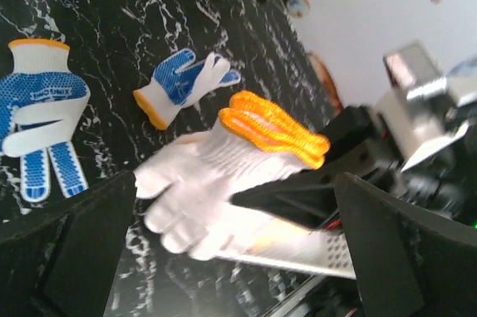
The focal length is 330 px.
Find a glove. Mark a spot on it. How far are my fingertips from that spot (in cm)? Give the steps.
Where the fingertips would meet: pixel (234, 179), depth ≈ 14.9 cm
Glove: pixel (179, 85), depth ≈ 55.6 cm
Forward = object depth - fingertip depth = 55.6 - 14.9 = 40.7 cm
Right of the fingertips ≈ -9.7 cm
Down from the fingertips ≈ -10.9 cm
Total distance = √(forward² + right² + down²) = √(40.7² + (-9.7)² + (-10.9)²) = 43.2 cm
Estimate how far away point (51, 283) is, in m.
0.084
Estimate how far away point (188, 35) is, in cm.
62.4
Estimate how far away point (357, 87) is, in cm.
82.7
